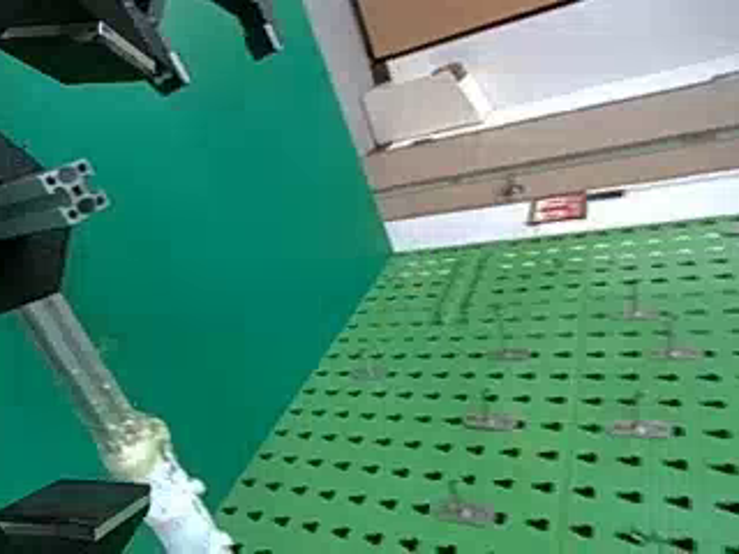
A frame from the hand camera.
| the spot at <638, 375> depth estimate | 698 mm |
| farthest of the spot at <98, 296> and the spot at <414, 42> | the spot at <414, 42> |
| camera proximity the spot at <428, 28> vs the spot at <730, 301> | the spot at <730, 301> |
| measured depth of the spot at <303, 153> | 1050 mm |
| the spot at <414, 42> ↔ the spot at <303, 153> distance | 2109 mm |
